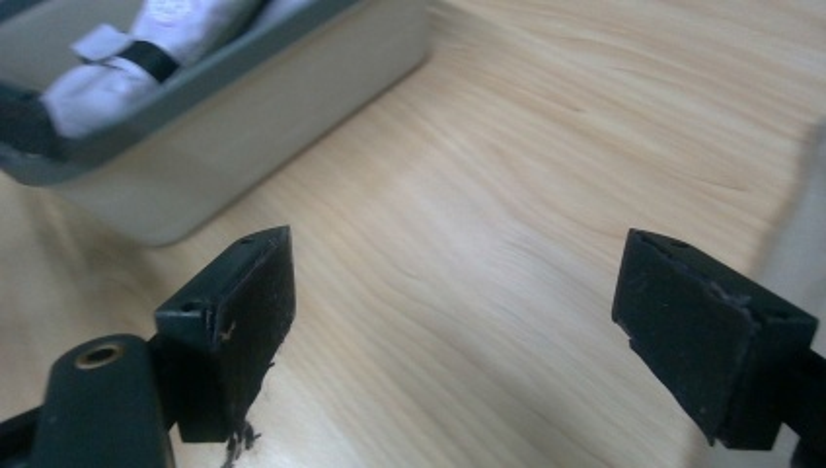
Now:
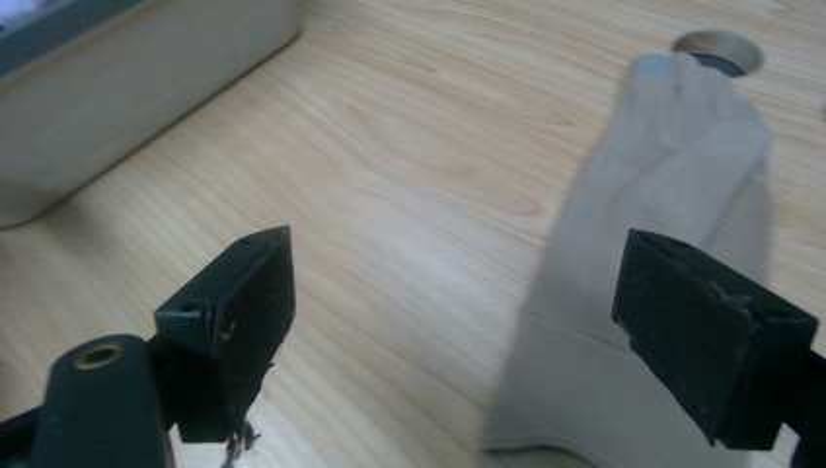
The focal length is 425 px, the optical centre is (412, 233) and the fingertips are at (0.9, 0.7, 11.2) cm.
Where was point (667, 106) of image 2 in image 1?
out of view
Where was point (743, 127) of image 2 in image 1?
out of view
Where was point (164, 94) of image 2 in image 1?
[304, 121]
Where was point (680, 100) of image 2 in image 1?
out of view
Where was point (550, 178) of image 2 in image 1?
[723, 250]
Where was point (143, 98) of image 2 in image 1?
[286, 125]
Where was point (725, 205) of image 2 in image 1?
out of view
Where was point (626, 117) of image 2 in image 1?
[818, 188]
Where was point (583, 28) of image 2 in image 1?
[751, 72]
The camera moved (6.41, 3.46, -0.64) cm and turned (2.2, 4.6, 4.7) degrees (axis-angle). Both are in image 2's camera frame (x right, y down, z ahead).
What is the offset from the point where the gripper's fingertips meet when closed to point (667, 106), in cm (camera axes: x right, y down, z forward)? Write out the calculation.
Same point in image 1: out of view, so can't triangulate
Depth by eye ≈ 21.7 cm
Right of the camera ≈ 13.2 cm
Down from the camera ≈ -6.6 cm
Offset = (right, down, depth) − fingertips = (13.2, -6.6, 21.7) − (0.9, 0.7, 11.2) = (12.3, -7.3, 10.5) cm
Between the fingers? no
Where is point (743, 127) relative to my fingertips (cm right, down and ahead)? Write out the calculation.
Same point in image 1: out of view, so can't triangulate
Depth by eye ≈ 19.5 cm
Right of the camera ≈ 15.4 cm
Down from the camera ≈ -4.9 cm
Offset = (right, down, depth) − fingertips = (15.4, -4.9, 19.5) − (0.9, 0.7, 11.2) = (14.5, -5.6, 8.3) cm
Between the fingers? no
